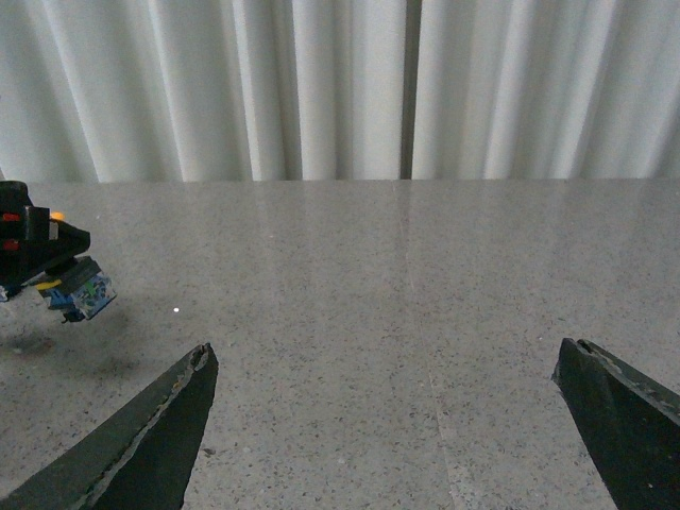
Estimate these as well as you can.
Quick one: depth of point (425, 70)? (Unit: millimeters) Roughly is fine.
616
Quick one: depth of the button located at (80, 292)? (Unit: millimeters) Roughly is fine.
296
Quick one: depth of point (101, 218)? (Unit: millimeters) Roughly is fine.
565
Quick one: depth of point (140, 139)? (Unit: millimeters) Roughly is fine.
705
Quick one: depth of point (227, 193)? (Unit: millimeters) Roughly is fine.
637
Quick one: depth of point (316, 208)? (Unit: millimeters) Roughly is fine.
581
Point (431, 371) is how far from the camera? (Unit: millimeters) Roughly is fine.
316
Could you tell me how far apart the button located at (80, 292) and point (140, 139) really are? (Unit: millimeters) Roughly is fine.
491
